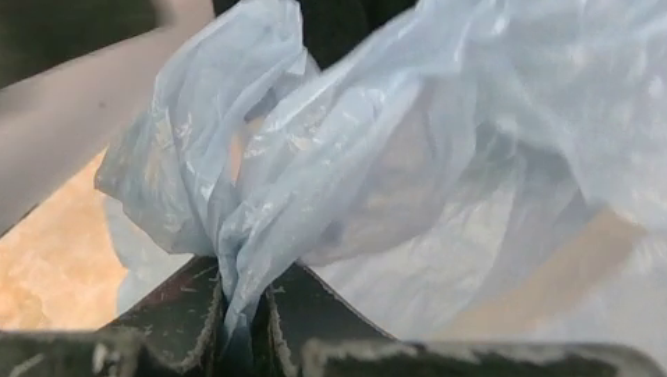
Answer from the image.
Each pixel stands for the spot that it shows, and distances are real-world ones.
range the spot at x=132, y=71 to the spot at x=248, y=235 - 60.3 centimeters
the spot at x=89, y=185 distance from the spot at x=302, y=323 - 55.3 centimeters
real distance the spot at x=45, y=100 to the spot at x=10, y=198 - 11.8 centimeters
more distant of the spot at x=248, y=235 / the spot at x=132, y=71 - the spot at x=132, y=71
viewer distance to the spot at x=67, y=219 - 56.1 centimeters
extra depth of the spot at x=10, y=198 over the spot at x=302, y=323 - 53.9 centimeters
